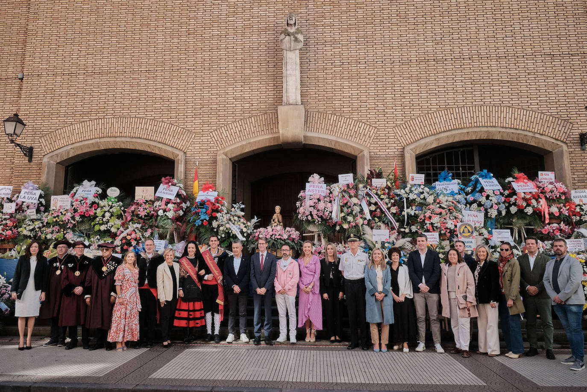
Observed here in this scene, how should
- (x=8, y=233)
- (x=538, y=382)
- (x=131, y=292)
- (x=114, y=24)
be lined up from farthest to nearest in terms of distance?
(x=114, y=24), (x=8, y=233), (x=131, y=292), (x=538, y=382)

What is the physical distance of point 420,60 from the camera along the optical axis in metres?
10.6

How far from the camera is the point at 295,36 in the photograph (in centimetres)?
1020

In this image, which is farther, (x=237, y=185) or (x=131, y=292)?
(x=237, y=185)

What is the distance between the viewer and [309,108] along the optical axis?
34.5 feet

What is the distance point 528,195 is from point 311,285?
18.2ft

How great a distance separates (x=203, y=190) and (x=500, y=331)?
22.7 feet

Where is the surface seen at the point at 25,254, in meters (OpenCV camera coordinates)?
(-4.67, 1.02, 6.96)

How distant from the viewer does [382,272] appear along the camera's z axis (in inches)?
257

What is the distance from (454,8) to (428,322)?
839 cm

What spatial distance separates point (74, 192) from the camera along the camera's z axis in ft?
33.8

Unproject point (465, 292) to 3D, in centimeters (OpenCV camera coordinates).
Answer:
(271, 152, 628)

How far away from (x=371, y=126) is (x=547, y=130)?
4.37m

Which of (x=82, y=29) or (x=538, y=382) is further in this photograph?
(x=82, y=29)

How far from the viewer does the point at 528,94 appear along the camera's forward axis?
10227mm

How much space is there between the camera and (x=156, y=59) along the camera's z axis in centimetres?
1111

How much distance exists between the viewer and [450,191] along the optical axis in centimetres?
924

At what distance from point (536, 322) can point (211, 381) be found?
5370mm

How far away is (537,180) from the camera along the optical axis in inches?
373

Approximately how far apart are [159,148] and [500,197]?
8508mm

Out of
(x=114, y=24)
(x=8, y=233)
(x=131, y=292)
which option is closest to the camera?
(x=131, y=292)

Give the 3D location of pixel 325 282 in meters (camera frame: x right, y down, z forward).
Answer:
(0.57, 1.55, 7.15)

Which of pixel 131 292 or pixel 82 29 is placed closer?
pixel 131 292
